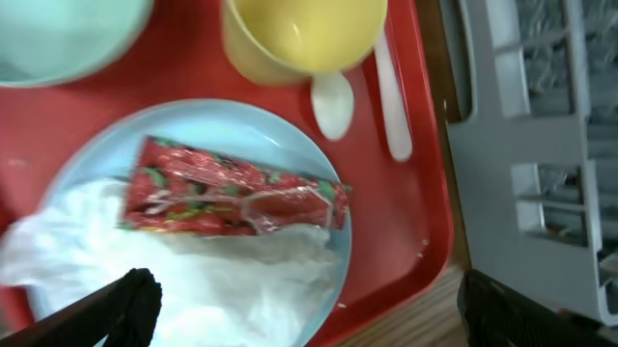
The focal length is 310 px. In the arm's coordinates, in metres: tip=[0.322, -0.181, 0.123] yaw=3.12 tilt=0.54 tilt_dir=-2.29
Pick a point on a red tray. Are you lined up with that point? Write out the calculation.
Red tray: at (410, 231)
Spot straight below the gripper: (245, 219)
Offset right in the image ≈ 0.150 m
Offset up in the image ≈ -0.025 m
Image right, in the arm's axes = (cos(yaw), sin(yaw)) = (cos(3.12), sin(3.12)) = (-1.000, 0.022)
Image up, in the arm's axes = (-sin(yaw), cos(yaw)) = (-0.022, -1.000)
Move = offset right × image right + offset up × image up = 0.150 × (-1.000, 0.022) + (-0.025) × (-0.022, -1.000) = (-0.149, 0.028) m
New position = tip + move = (0.322, -0.181) + (-0.149, 0.028) = (0.173, -0.153) m
Distance to move = √((-0.149)² + 0.028²) = 0.152 m
Lined up (within 0.02 m)? 0.152 ≥ 0.02, so no
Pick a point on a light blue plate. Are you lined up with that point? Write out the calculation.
Light blue plate: at (289, 140)
Spot straight below the gripper: (245, 219)
Offset right in the image ≈ 0.034 m
Offset up in the image ≈ 0.052 m
Image right, in the arm's axes = (cos(yaw), sin(yaw)) = (cos(3.12), sin(3.12)) = (-1.000, 0.022)
Image up, in the arm's axes = (-sin(yaw), cos(yaw)) = (-0.022, -1.000)
Move = offset right × image right + offset up × image up = 0.034 × (-1.000, 0.022) + 0.052 × (-0.022, -1.000) = (-0.035, -0.051) m
New position = tip + move = (0.322, -0.181) + (-0.035, -0.051) = (0.287, -0.232) m
Distance to move = √((-0.035)² + (-0.051)²) = 0.062 m
Lined up (within 0.02 m)? 0.062 ≥ 0.02, so no
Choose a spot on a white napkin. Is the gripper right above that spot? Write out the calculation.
White napkin: at (193, 280)
Spot straight below the gripper: (245, 219)
Offset right in the image ≈ -0.031 m
Offset up in the image ≈ -0.034 m
Image right, in the arm's axes = (cos(yaw), sin(yaw)) = (cos(3.12), sin(3.12)) = (-1.000, 0.022)
Image up, in the arm's axes = (-sin(yaw), cos(yaw)) = (-0.022, -1.000)
Move = offset right × image right + offset up × image up = -0.031 × (-1.000, 0.022) + (-0.034) × (-0.022, -1.000) = (0.032, 0.033) m
New position = tip + move = (0.322, -0.181) + (0.032, 0.033) = (0.354, -0.148) m
Distance to move = √(0.032² + 0.033²) = 0.046 m
Lined up (within 0.02 m)? 0.046 ≥ 0.02, so no
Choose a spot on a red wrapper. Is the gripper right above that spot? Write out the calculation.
Red wrapper: at (237, 193)
Spot straight below the gripper: (245, 219)
Offset right in the image ≈ -0.004 m
Offset up in the image ≈ 0.017 m
Image right, in the arm's axes = (cos(yaw), sin(yaw)) = (cos(3.12), sin(3.12)) = (-1.000, 0.022)
Image up, in the arm's axes = (-sin(yaw), cos(yaw)) = (-0.022, -1.000)
Move = offset right × image right + offset up × image up = -0.004 × (-1.000, 0.022) + 0.017 × (-0.022, -1.000) = (0.004, -0.017) m
New position = tip + move = (0.322, -0.181) + (0.004, -0.017) = (0.326, -0.198) m
Distance to move = √(0.004² + (-0.017)²) = 0.017 m
Lined up (within 0.02 m)? 0.017 < 0.02, so yes
